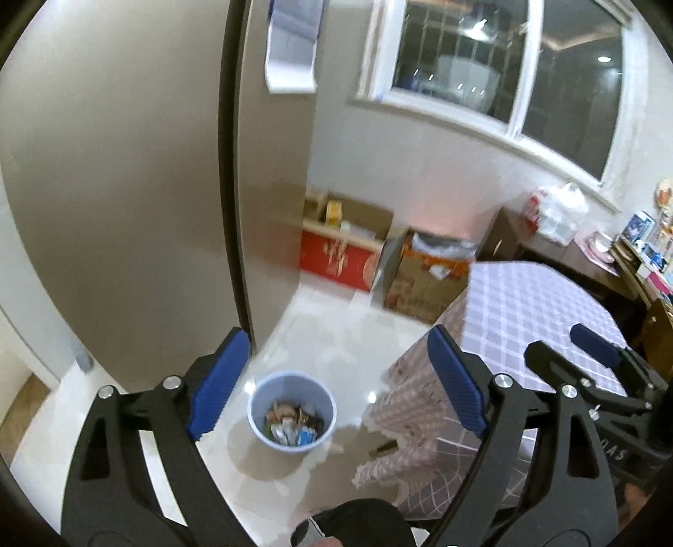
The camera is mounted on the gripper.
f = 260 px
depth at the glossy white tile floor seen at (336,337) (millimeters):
1147
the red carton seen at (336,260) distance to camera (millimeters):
1329
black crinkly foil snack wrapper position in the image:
Not in this picture
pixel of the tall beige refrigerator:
(126,189)
